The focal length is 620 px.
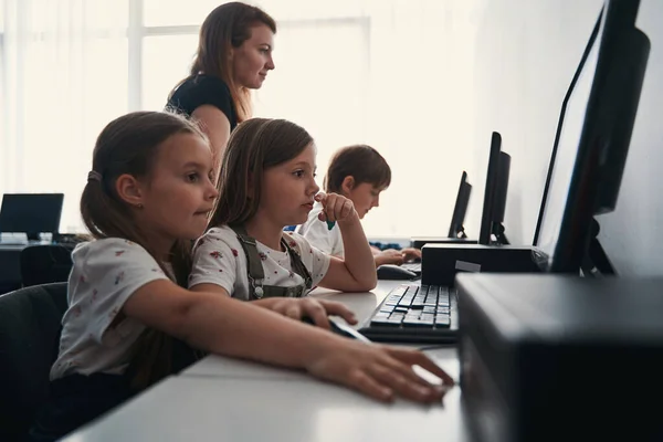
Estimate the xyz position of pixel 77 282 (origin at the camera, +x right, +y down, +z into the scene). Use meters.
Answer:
(-0.36, 0.09, 0.87)

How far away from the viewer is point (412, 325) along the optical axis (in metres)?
0.78

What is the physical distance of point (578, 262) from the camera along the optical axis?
0.67 m

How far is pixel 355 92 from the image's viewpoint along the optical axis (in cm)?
397

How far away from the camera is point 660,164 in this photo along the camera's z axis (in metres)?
0.88

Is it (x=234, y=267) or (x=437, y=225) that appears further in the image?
(x=437, y=225)

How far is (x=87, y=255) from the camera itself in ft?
2.87

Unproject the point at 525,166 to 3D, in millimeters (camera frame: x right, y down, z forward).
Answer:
(621, -175, 2000)

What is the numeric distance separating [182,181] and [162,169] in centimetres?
4

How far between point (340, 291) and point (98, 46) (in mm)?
3565

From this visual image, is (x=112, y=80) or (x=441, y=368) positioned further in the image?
(x=112, y=80)

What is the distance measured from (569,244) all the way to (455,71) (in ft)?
11.1

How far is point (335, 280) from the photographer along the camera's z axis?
142 cm

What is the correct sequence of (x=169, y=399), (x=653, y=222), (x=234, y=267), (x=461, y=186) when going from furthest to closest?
(x=461, y=186) > (x=234, y=267) > (x=653, y=222) > (x=169, y=399)

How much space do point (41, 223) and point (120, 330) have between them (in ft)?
11.2

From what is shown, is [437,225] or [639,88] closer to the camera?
[639,88]

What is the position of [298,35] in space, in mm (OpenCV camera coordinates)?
(-211, -1201, 4051)

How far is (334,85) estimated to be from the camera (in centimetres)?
398

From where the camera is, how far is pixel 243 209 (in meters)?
1.26

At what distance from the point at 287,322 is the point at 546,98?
128 cm

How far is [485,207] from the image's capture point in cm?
146

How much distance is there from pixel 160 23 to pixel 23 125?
1.18 metres

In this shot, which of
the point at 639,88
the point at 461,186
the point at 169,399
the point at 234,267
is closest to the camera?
the point at 169,399
